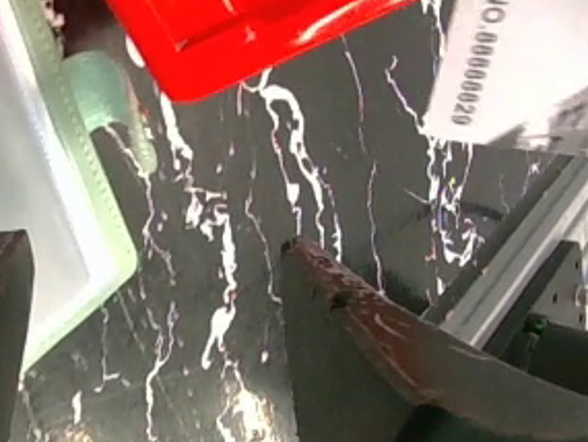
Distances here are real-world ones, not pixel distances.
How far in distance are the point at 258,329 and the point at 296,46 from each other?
0.127m

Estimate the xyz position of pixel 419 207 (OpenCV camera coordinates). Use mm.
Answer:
(56, -7, 383)

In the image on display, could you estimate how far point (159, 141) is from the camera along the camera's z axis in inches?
9.45

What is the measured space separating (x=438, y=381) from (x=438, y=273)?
323mm

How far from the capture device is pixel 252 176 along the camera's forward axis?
27.9 centimetres

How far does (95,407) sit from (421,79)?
216 millimetres

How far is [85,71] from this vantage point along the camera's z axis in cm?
21.3

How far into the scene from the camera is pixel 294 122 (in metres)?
0.296

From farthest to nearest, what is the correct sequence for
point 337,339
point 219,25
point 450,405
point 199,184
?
point 199,184
point 219,25
point 337,339
point 450,405

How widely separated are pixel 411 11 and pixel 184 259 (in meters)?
0.169

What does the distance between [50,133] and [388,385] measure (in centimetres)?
14.2

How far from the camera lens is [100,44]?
0.216m

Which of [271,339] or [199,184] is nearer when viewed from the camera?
[199,184]

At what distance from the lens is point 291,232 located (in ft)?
0.992

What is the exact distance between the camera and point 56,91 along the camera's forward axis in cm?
20.3

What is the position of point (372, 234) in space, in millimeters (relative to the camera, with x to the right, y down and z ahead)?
(32, 5, 350)

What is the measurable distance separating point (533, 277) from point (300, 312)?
390 mm

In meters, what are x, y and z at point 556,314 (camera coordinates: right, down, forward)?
(0.154, 0.055, 0.518)

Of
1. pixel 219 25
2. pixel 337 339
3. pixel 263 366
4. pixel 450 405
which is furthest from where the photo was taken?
pixel 263 366

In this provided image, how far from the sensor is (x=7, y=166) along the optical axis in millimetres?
185

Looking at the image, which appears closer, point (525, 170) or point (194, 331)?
point (194, 331)

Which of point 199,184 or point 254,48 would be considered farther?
point 199,184

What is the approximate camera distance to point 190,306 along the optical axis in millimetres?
261
